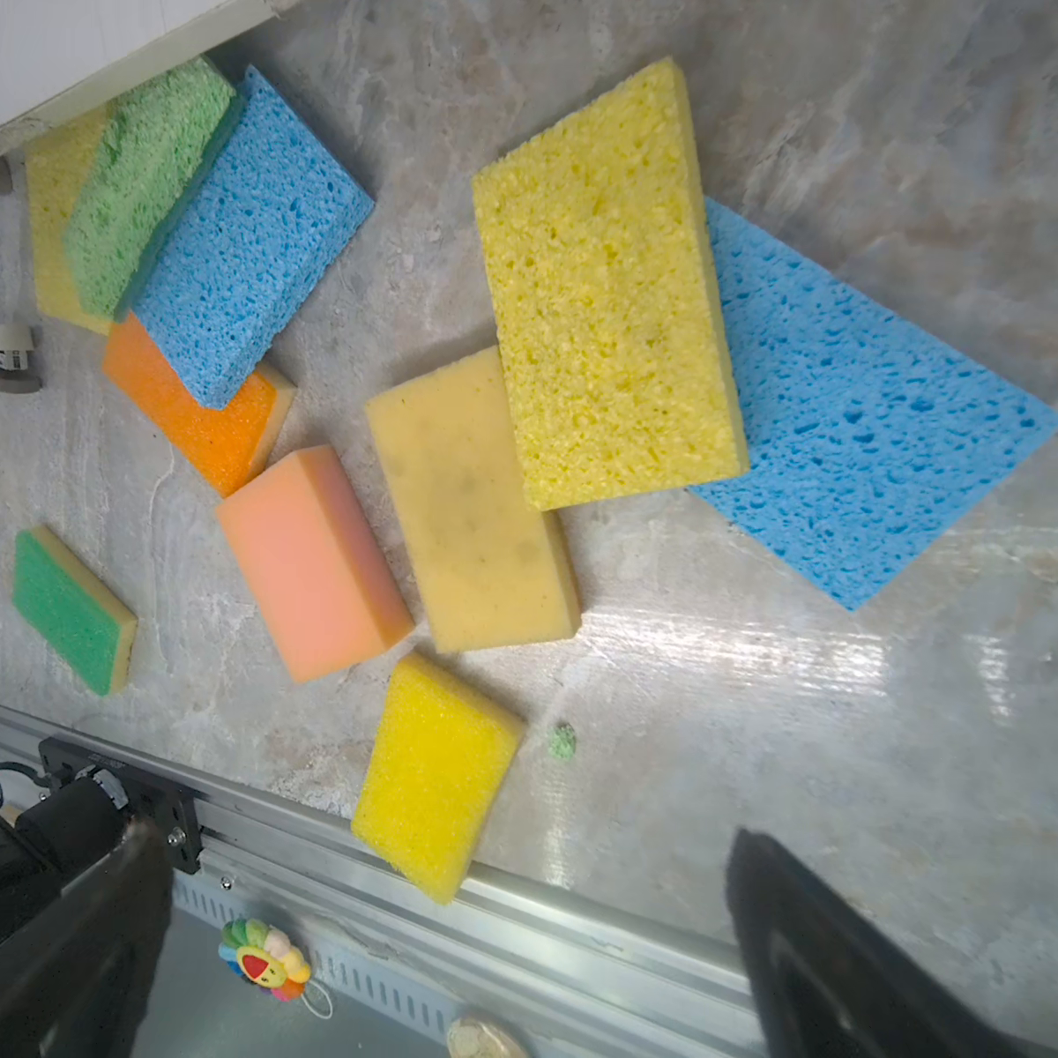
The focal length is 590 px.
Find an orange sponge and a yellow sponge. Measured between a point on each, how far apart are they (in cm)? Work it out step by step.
Orange sponge: pixel (226, 438), depth ≈ 31.3 cm
Yellow sponge: pixel (591, 204), depth ≈ 19.9 cm
Offset across the image ≈ 17.4 cm
Depth offset = 31.3 - 19.9 = 11.4 cm
Distance = √(offset across the image² + depth offset²) = √(17.4² + 11.4²) = 20.8 cm
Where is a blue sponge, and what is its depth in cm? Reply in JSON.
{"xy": [884, 428], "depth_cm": 18.4}
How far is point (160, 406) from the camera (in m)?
0.332
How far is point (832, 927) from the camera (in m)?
0.075
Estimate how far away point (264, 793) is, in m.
0.408
